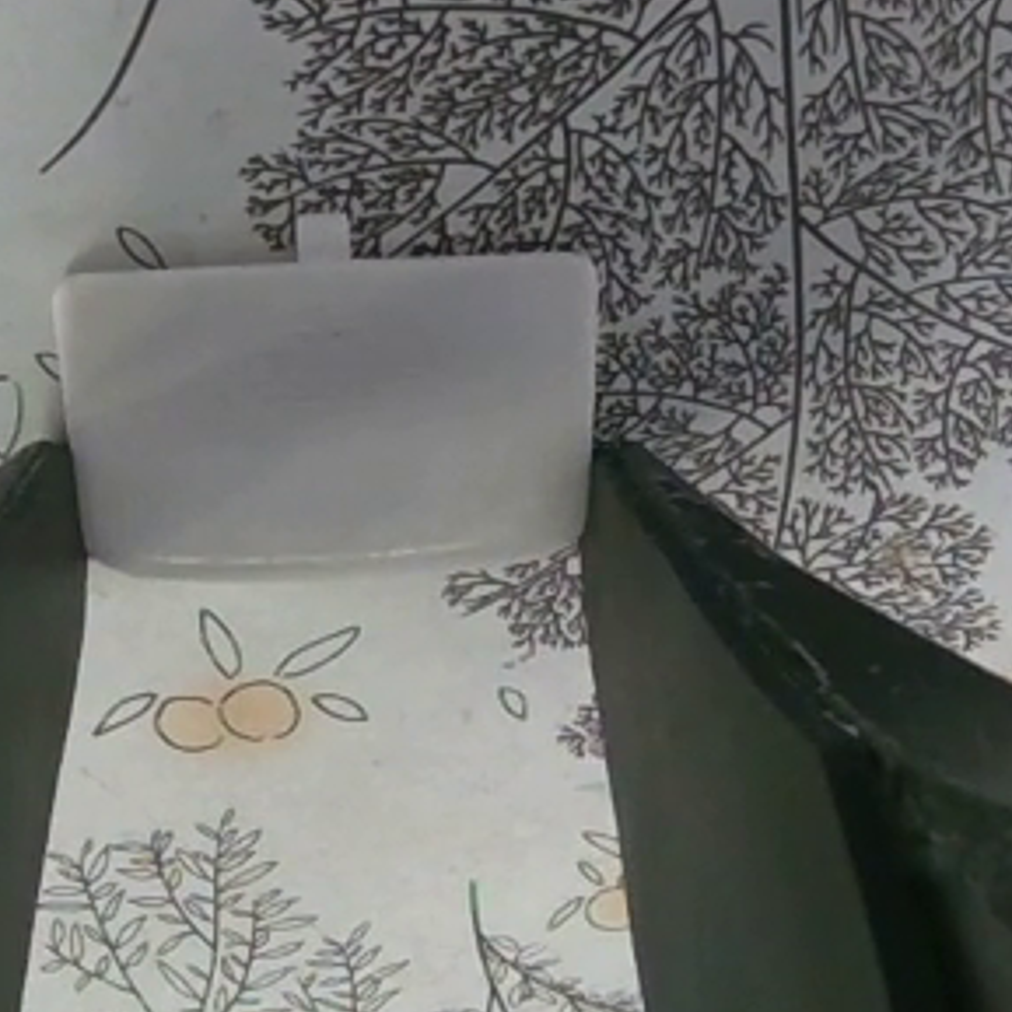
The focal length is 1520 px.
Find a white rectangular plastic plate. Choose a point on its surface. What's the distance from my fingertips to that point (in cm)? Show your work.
Where the fingertips would meet: pixel (331, 470), depth ≈ 14.9 cm
White rectangular plastic plate: pixel (330, 407), depth ≈ 14.3 cm
Forward = object depth - fingertip depth = 14.3 - 14.9 = -0.6 cm
Right of the fingertips ≈ 0.0 cm
Down from the fingertips ≈ -0.7 cm
Distance = √(forward² + right² + down²) = √((-0.6)² + 0.0² + (-0.7)²) = 0.9 cm
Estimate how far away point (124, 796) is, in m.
0.177
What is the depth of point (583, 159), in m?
0.134
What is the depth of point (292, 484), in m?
0.147
